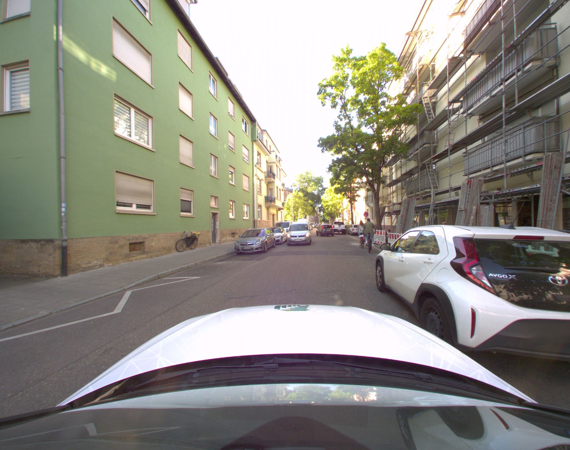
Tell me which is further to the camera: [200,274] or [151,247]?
[151,247]

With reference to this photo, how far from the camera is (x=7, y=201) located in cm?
672

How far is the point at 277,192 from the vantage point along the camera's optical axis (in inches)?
1302

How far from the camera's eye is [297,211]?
196 feet

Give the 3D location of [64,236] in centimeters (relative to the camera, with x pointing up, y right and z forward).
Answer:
(-38, -683, 649)

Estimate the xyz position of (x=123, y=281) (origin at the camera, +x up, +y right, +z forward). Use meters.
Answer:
(-1.66, -4.79, 6.18)

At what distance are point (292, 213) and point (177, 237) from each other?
50.3 m

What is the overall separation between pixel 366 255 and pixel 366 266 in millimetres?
2622

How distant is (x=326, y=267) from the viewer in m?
7.43

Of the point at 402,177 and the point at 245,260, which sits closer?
the point at 245,260

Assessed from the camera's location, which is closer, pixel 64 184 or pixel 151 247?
pixel 64 184

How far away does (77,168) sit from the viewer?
22.8 feet

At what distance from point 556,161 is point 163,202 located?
47.4 ft

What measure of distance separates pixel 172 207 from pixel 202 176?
12.2 feet

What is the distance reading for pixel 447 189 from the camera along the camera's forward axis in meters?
10.5

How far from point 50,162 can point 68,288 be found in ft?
12.7

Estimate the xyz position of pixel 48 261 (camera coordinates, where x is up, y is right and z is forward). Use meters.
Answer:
(-1.14, -7.29, 6.45)

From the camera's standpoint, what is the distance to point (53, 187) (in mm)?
6425

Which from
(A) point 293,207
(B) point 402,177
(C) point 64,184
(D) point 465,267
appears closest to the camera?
(D) point 465,267

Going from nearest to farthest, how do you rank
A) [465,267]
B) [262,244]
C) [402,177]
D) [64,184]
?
1. [465,267]
2. [64,184]
3. [262,244]
4. [402,177]

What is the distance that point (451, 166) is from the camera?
10.0 metres

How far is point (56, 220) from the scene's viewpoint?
21.1 ft

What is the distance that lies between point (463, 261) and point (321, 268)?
16.7ft
